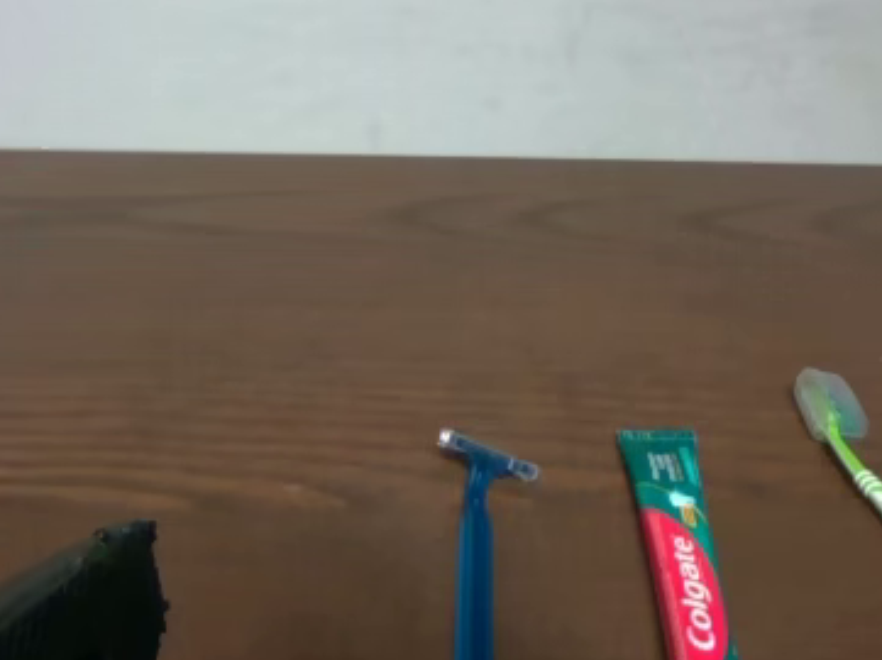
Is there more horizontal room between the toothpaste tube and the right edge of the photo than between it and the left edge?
no
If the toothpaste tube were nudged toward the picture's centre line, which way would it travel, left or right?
left
